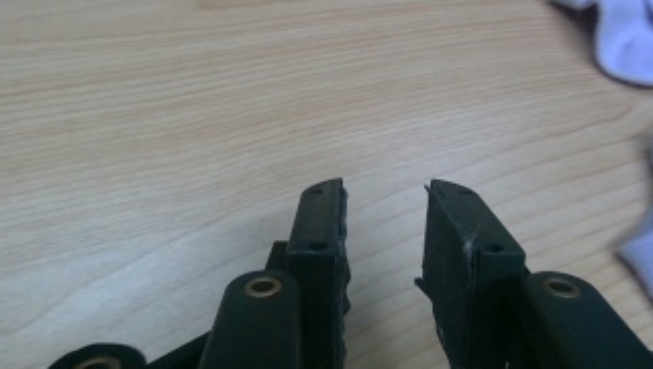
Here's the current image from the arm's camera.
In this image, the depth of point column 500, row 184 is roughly 14.8 centimeters.
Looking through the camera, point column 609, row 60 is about 17.9 centimeters away.
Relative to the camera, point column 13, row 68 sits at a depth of 15.5 centimeters.
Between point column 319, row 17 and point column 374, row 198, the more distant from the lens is point column 319, row 17.
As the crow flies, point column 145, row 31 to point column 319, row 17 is 6.6 centimeters.
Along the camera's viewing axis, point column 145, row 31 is 16.9 centimeters out.
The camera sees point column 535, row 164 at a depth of 15.4 centimeters.
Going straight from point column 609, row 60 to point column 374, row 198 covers 12.2 centimeters.
